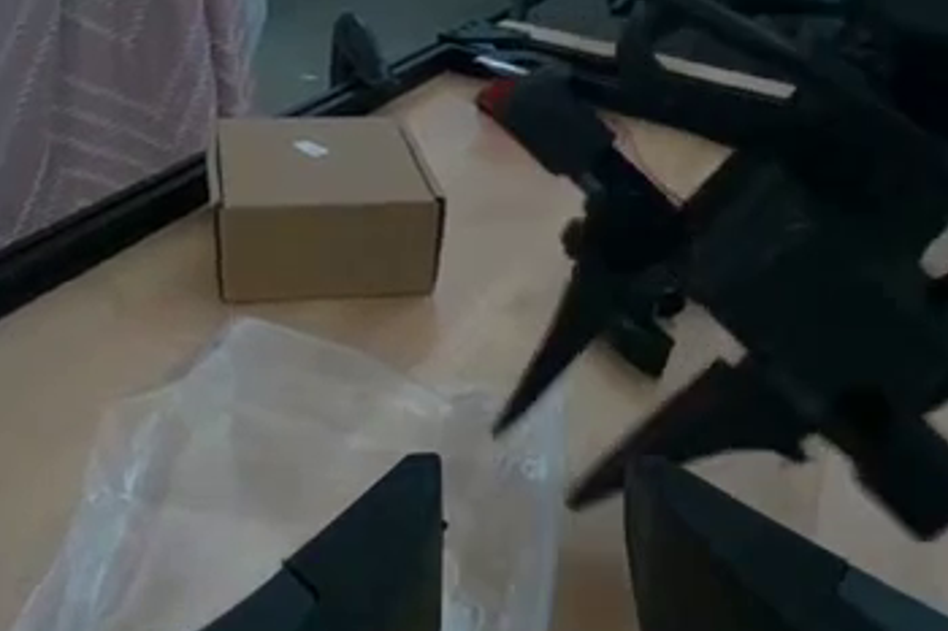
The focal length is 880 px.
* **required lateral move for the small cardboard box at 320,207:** left
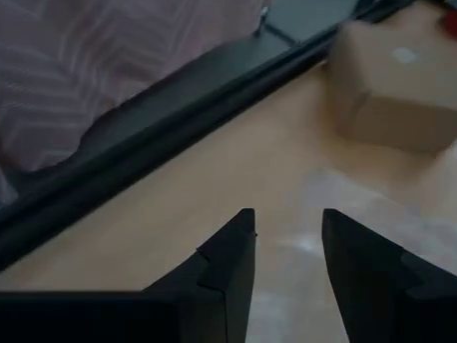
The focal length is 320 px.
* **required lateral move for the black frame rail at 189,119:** left
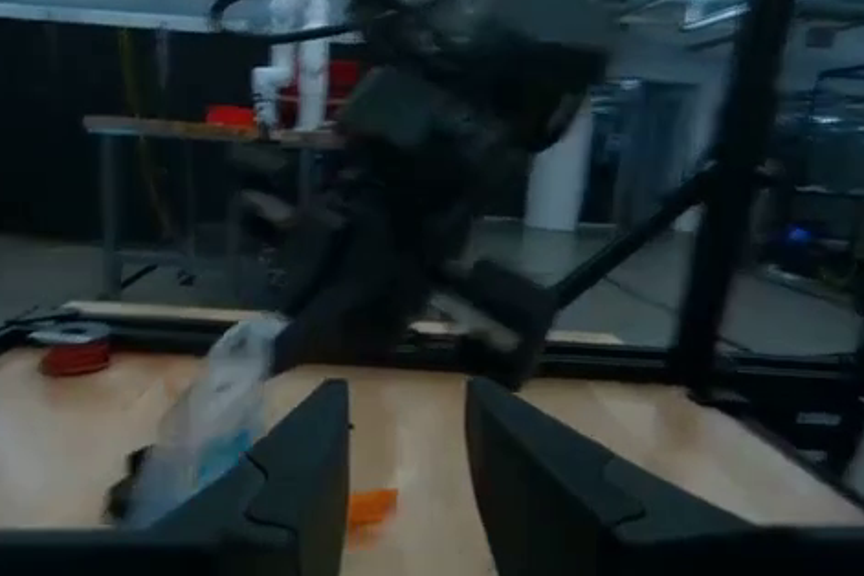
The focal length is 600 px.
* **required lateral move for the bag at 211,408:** left
